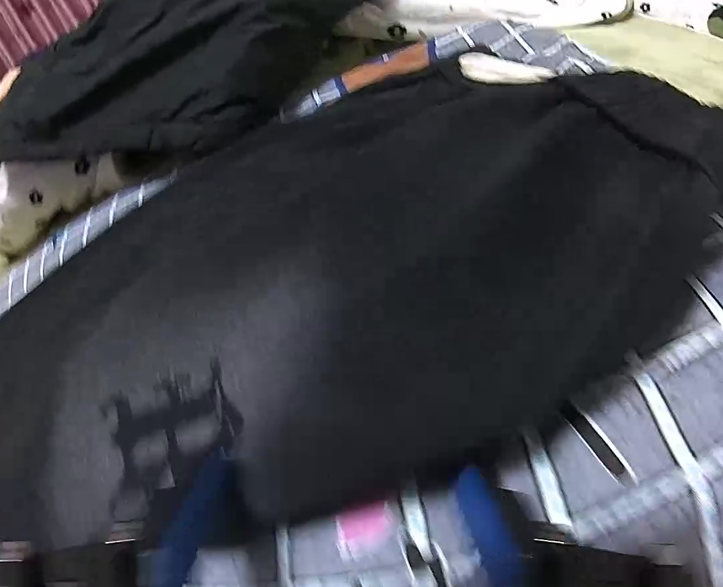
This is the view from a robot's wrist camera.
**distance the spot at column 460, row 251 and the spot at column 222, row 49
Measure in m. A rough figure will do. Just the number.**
0.35

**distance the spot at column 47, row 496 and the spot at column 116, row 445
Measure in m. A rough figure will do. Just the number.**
0.05

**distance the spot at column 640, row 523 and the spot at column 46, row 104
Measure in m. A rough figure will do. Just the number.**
0.62

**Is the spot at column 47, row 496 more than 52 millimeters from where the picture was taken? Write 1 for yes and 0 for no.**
1

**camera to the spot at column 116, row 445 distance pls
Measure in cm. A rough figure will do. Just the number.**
13

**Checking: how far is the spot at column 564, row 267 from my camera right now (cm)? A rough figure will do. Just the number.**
12

